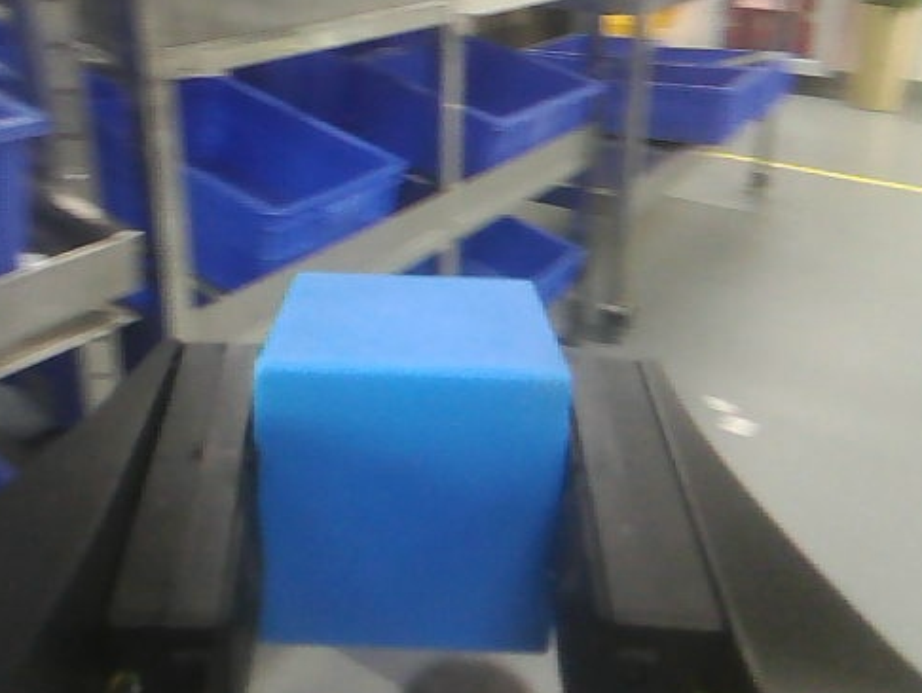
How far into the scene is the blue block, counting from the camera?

Roughly 9.9 cm

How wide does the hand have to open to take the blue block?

Roughly 3.3 cm

